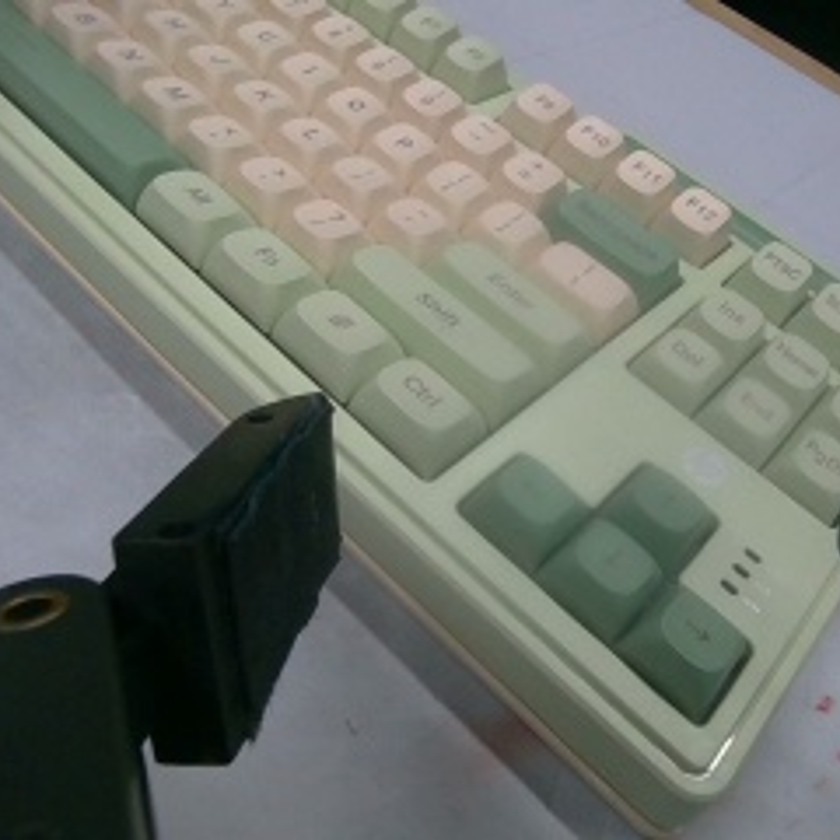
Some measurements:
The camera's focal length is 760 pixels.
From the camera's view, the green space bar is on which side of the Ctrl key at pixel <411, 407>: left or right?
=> left
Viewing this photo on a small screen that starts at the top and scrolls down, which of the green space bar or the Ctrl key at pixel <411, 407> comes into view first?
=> the green space bar
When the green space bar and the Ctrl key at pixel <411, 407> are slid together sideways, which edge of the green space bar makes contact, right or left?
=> right
